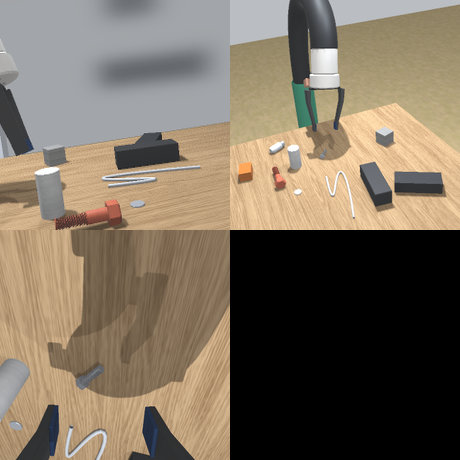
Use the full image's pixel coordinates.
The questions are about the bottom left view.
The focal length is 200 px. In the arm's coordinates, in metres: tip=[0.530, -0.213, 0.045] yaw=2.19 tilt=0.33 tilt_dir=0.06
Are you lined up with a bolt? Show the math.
Bolt: pixel (88, 377)
Where the gripper would land: (111, 356)
Gap right in the image ≈ -0.020 m
Gap up in the image ≈ -0.024 m
Image right, in the arm's axes = (cos(yaw), sin(yaw)) = (cos(2.19), sin(2.19)) = (-0.580, 0.814)
Image up, in the arm's axes = (-sin(yaw), cos(yaw)) = (-0.814, -0.580)
Move = gap right × image right + gap up × image up = -0.020 × (-0.580, 0.814) + (-0.024) × (-0.814, -0.580) = (0.031, -0.002) m
Goal = tip + move = (0.530, -0.213) + (0.031, -0.002) = (0.561, -0.215) m
Length of the move = √(0.031² + (-0.002)²) = 0.031 m
Lined up (within 0.02 m)? 0.031 ≥ 0.02, so no
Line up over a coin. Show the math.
Coin: pixel (15, 425)
Where the gripper would land: (111, 356)
Gap right in the image ≈ -0.125 m
Gap up in the image ≈ -0.146 m
Image right, in the arm's axes = (cos(yaw), sin(yaw)) = (cos(2.19), sin(2.19)) = (-0.580, 0.814)
Image up, in the arm's axes = (-sin(yaw), cos(yaw)) = (-0.814, -0.580)
Move = gap right × image right + gap up × image up = -0.125 × (-0.580, 0.814) + (-0.146) × (-0.814, -0.580) = (0.191, -0.017) m
Goal = tip + move = (0.530, -0.213) + (0.191, -0.017) = (0.721, -0.230) m
Length of the move = √(0.191² + (-0.017)²) = 0.192 m
Already lined up (within 0.02 m)? 0.192 ≥ 0.02, so no
